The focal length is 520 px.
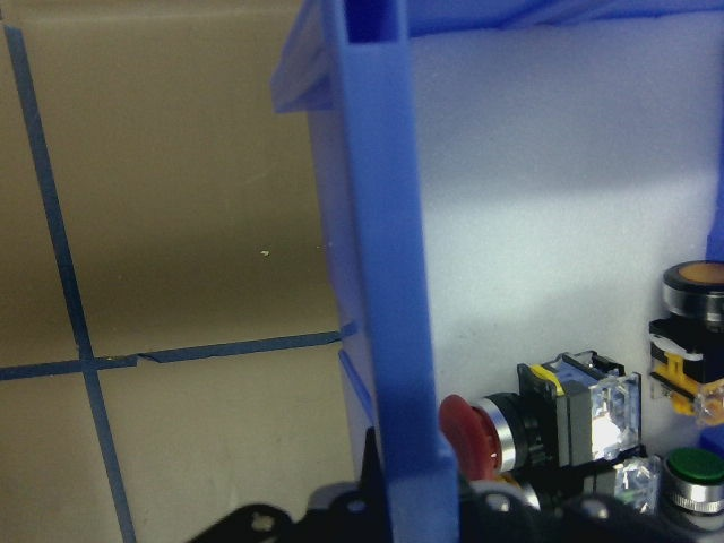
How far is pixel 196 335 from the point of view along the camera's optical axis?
391 mm

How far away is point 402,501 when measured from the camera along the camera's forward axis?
0.347 ft

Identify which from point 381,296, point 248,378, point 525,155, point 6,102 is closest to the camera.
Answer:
point 381,296

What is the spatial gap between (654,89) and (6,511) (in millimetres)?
518

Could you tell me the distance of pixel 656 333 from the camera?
0.784ft

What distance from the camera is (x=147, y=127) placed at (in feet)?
1.148

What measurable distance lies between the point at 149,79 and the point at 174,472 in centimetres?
29.7

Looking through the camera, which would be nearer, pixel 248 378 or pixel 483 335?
pixel 483 335

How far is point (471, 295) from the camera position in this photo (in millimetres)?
220

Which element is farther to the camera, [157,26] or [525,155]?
[157,26]

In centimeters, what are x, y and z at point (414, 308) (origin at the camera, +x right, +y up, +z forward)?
(0.9, -0.7, 9.5)

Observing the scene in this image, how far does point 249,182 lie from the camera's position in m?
0.368

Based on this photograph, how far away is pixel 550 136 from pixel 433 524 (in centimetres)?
16.2

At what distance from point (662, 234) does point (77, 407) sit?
1.323ft

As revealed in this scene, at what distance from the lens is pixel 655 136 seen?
0.225 meters

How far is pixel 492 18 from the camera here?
19.4 centimetres

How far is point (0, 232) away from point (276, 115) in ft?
0.668

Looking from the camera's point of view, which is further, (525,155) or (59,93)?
(59,93)

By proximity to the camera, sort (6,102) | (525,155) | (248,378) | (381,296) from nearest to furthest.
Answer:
1. (381,296)
2. (525,155)
3. (6,102)
4. (248,378)

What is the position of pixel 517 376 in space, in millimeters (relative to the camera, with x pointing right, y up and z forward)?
(67, -47, 233)

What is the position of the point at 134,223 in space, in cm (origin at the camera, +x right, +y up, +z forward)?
(-16.2, 3.3, 36.4)

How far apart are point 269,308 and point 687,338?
27.0cm

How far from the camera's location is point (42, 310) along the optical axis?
37.1 centimetres
